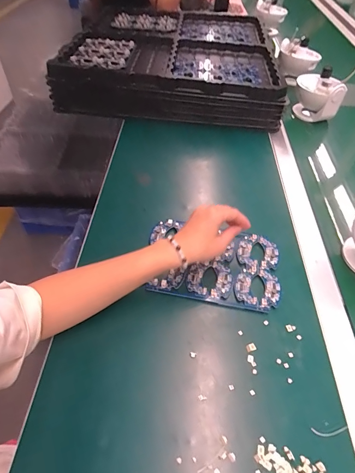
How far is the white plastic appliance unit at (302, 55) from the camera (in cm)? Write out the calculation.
Edge pixels: (278, 57), (322, 57)
True size: about 12.8 cm
Size in pixels = 322 - 278 = 44 px
Focal length: about 300 px
Distance from the camera = focal length * true size / size in pixels = 300 * 12.8 / 44 = 87.3 cm
